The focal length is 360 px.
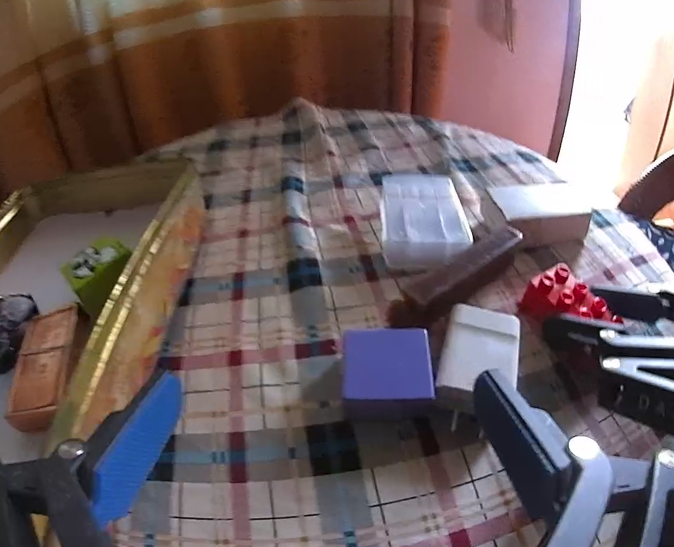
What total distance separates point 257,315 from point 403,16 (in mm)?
584

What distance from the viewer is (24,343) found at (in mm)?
142

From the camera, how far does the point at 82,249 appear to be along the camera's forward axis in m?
0.228

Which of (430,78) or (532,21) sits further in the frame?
(532,21)

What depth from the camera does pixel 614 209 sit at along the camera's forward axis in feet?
0.816

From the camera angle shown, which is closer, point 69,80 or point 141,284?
point 141,284

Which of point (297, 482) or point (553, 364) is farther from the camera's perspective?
point (553, 364)

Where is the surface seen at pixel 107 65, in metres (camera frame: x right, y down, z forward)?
(-0.406, -0.372, 0.460)

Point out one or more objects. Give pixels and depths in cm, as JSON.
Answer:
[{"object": "gold tin tray", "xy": [143, 281], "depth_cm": 15.6}, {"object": "green cube", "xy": [93, 269], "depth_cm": 16.4}, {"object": "purple block", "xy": [388, 366], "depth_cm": 14.8}, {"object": "white block", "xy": [480, 351], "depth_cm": 14.9}, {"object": "orange-brown box", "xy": [44, 369], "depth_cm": 13.0}, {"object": "red brick", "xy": [564, 290], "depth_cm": 16.7}]

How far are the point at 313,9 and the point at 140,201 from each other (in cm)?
49.7

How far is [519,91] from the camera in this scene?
0.778 m

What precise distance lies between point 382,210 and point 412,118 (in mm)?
218

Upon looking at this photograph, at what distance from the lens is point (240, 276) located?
8.66 inches

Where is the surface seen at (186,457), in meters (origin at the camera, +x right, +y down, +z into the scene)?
(-0.067, 0.083, 0.135)

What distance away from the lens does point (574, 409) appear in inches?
5.45

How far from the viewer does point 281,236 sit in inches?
9.66

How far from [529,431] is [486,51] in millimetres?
901

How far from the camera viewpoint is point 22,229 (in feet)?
0.766
